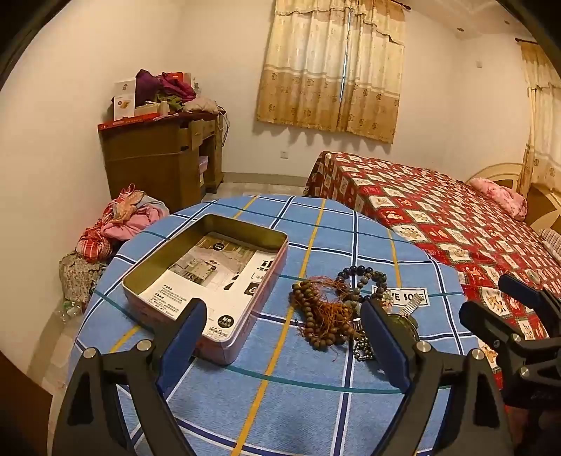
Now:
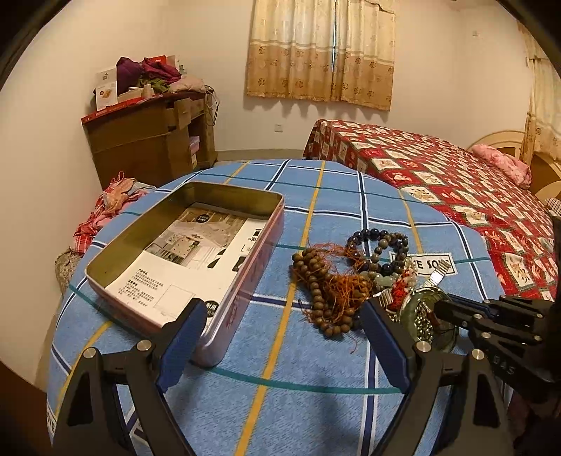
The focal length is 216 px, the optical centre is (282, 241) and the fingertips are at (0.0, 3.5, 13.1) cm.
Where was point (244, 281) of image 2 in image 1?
[255, 303]
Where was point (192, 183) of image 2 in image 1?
[210, 216]
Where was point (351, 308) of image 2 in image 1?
[335, 327]
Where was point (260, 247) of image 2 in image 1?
[268, 277]
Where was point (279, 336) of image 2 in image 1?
[279, 346]
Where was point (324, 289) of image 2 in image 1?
[315, 313]
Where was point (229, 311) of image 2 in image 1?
[244, 325]
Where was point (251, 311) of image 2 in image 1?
[258, 325]
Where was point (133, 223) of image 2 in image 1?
[162, 247]
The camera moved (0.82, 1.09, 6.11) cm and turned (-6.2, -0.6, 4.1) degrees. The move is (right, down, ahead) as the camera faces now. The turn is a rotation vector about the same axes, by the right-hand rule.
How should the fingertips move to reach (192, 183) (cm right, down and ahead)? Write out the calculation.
In image 1: (210, 216)
Lens distortion: too large to triangulate
Depth ~ 28.7 cm
Right of the camera ~ -13.2 cm
Down from the camera ~ -8.4 cm
Offset = (right, down, depth) - fingertips = (-13.2, -8.4, 28.7) - (0.0, 3.5, 13.1) = (-13.2, -11.9, 15.6) cm
Between the fingers? no
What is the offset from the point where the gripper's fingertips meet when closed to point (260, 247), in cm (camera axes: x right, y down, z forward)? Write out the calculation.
In image 1: (268, 277)
Lens distortion: small
Without the rotation = (268, 277) rotated by (6.2, 0.6, -4.1) degrees = (272, 254)
Disparity in x = 272 - 260 = 12 px
Pixels from centre = 272 - 282 = -10 px
Depth = (focal length * move right - pixels from centre * move ahead) / disparity = (216 * 0.82 - (-10) * 6.11) / 12 = (177.12 - (-61.1)) / 12 = 238.22 / 12 = 19.9 cm
Right of the camera = (x - centre x) * depth / focal length = (260 - 282) * 19.9 / 216 = -2.0 cm
Down from the camera = (y - centre y) * depth / focal length = (247 - 241) * 19.9 / 216 = 0.6 cm
Offset = (right, down, depth) - fingertips = (-2.0, 0.6, 19.9) - (0.0, 3.5, 13.1) = (-2.0, -2.9, 6.8) cm
Between the fingers? no
